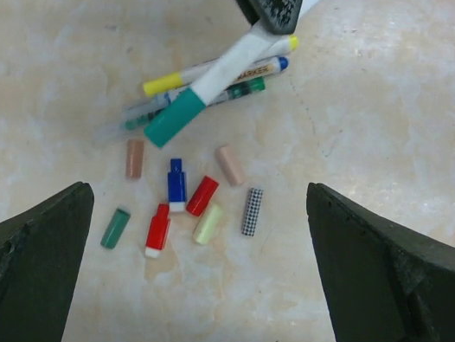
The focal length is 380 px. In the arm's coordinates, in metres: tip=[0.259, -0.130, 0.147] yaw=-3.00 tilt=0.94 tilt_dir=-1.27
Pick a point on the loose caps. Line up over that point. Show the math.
Loose caps: pixel (203, 195)
Going straight down, the gripper lands at: (234, 182)
Error right in the picture ≈ -0.023 m
Error up in the picture ≈ -0.010 m
Picture right, in the arm's axes = (cos(yaw), sin(yaw)) = (cos(-3.00), sin(-3.00)) = (-0.990, -0.141)
Picture up, in the arm's axes = (-sin(yaw), cos(yaw)) = (0.141, -0.990)
Move = error right · picture right + error up · picture up = -0.023 · (-0.990, -0.141) + (-0.010) · (0.141, -0.990) = (0.021, 0.013) m
Target = tip + move = (0.259, -0.130) + (0.021, 0.013) = (0.280, -0.117) m
Distance to move = √(0.021² + 0.013²) = 0.025 m
Lined up before the move (within 0.02 m)? 0.025 ≥ 0.02, so no
